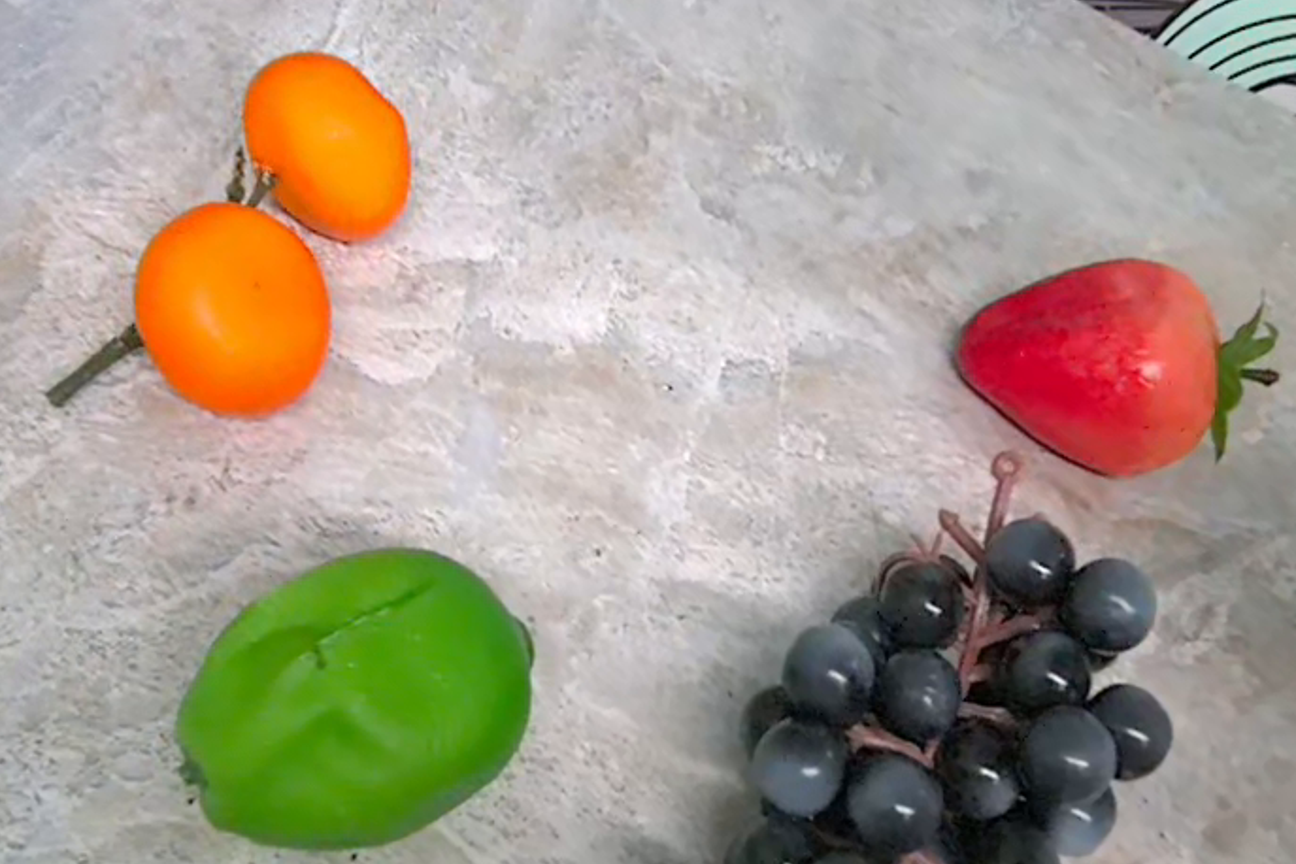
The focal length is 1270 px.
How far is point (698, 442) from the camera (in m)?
0.342
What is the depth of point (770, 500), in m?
0.339
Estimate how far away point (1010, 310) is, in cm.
37.6
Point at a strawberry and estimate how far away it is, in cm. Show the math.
Location: (1102, 365)
Edge pixels: (996, 302), (1227, 418)
Apparent size = sqrt((1227 - 996)**2 + (418 - 302)**2) = 258 px
Real size ~ 7.2 cm
Distance = focal length * real size / apparent size = 1270 * 7.2 / 258 = 35.4 cm
